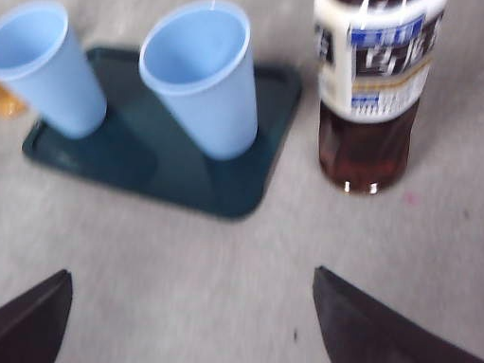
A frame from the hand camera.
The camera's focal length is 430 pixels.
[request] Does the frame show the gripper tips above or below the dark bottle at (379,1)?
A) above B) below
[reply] B
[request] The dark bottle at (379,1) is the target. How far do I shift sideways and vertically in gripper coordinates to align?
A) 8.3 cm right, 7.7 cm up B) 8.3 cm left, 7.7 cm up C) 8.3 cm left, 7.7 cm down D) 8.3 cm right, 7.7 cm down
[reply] A
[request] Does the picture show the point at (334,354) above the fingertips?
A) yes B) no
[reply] B
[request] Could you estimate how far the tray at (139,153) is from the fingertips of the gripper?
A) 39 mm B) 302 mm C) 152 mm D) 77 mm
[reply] B
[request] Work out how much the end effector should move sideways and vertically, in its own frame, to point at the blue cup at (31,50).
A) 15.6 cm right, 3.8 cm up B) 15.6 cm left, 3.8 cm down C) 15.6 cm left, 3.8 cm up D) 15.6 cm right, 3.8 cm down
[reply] C
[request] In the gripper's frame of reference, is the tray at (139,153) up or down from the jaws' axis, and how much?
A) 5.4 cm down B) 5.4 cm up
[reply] A
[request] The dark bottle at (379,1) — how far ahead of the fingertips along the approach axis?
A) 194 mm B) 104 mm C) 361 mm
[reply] B
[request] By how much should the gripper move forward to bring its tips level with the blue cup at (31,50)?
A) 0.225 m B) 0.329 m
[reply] B
